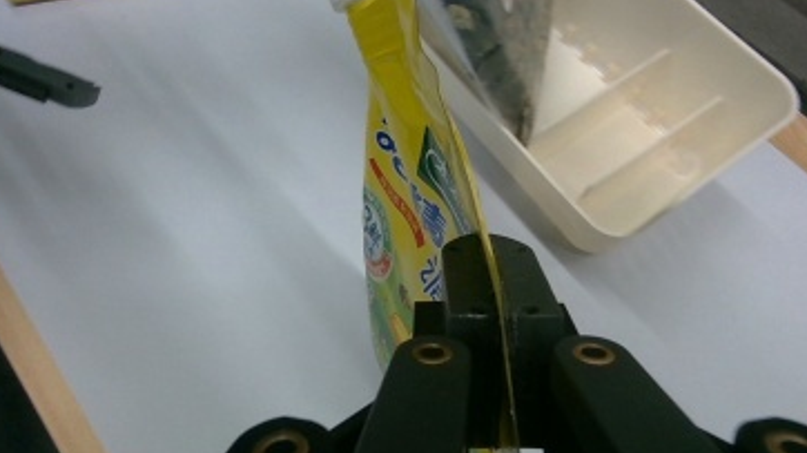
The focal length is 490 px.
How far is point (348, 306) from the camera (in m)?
0.313
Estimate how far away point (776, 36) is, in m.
1.260
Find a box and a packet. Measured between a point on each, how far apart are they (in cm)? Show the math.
Box: pixel (665, 99), depth ~ 35.8 cm
Packet: pixel (420, 190), depth ~ 13.5 cm
Difference in the image plane ~ 19.5 cm
Depth difference = 35.8 - 13.5 = 22.3 cm
Straight-line distance = sqrt(difference in the image plane**2 + depth difference**2) = sqrt(19.5**2 + 22.3**2) = 29.6 cm
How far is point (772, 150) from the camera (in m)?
0.380
